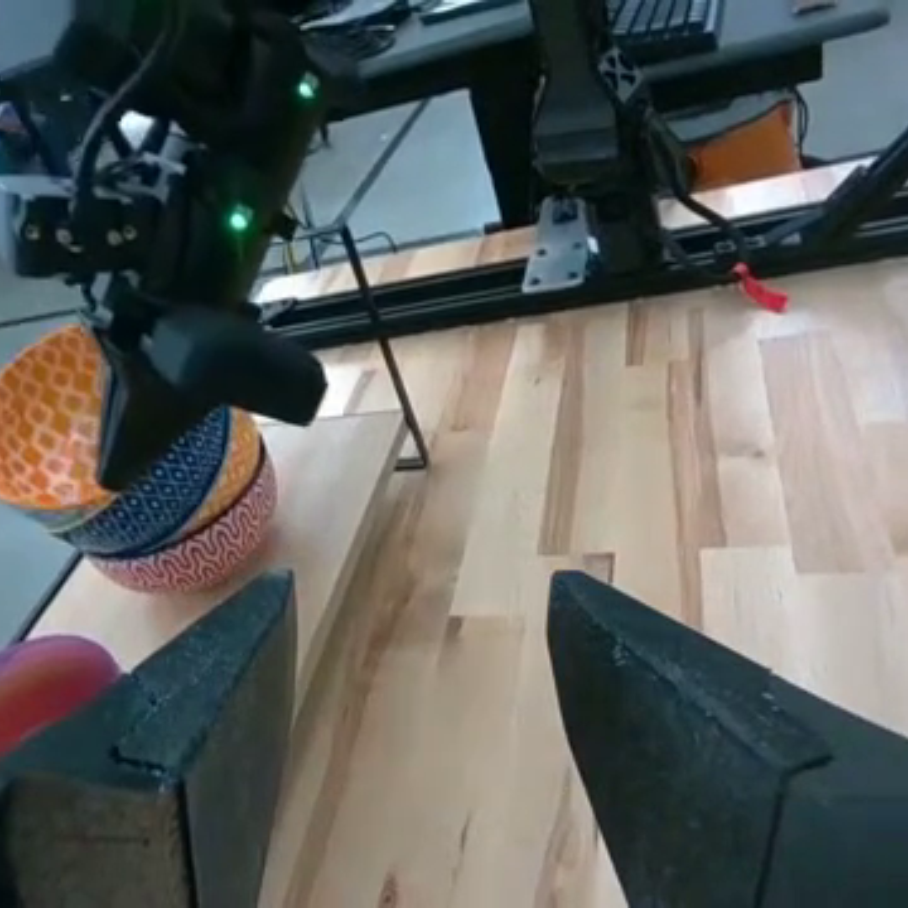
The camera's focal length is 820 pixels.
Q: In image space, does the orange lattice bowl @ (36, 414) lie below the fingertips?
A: No.
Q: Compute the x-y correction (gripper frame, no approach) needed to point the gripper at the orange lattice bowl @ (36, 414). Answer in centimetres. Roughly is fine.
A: The in-plane displacement from the gripper axis to the orange lattice bowl @ (36, 414) amounts to 17 centimetres left and 7 centimetres down.
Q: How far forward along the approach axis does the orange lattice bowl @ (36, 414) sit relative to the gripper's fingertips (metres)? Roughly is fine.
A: 0.31 metres.
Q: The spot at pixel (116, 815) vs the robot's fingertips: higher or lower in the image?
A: The spot at pixel (116, 815) is lower in the image.
